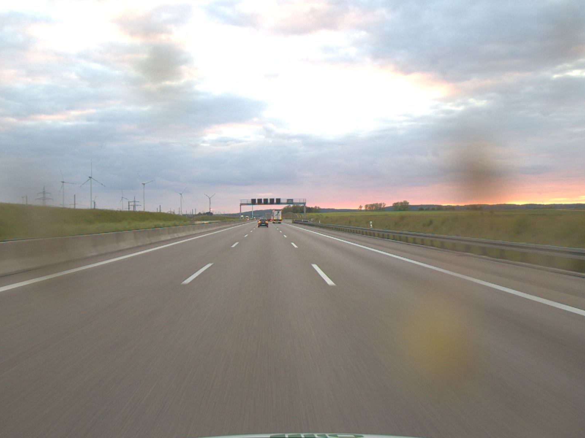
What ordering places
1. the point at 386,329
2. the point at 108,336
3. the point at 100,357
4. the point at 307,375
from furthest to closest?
1. the point at 386,329
2. the point at 108,336
3. the point at 100,357
4. the point at 307,375

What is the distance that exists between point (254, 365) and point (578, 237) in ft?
65.9

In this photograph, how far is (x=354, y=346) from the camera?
7.03 metres

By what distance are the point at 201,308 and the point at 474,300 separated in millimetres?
5118

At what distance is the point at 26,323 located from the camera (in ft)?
27.5

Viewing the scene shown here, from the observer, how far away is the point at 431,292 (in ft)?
40.8

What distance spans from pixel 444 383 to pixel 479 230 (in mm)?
25302

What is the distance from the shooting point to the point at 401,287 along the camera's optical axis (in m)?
13.2

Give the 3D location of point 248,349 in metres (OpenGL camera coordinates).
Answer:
(-0.51, -1.44, -6.85)

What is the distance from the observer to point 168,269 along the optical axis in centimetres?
1732

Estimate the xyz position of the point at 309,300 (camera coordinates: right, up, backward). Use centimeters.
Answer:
(31, -143, -1087)

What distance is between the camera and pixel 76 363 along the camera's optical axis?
617cm

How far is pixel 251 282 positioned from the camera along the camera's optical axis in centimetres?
1393

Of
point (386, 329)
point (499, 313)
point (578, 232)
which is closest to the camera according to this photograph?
point (386, 329)

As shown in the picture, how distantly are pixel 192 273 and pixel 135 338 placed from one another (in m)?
8.64

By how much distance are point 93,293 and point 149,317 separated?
3120 mm

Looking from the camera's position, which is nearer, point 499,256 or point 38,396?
point 38,396

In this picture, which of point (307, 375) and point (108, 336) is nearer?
point (307, 375)

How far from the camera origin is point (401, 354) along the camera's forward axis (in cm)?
662

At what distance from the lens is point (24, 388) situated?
5242mm

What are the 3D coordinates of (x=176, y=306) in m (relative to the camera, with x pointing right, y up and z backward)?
(-1.96, -1.42, -10.01)

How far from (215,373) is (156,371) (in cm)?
66

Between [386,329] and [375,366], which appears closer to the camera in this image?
[375,366]
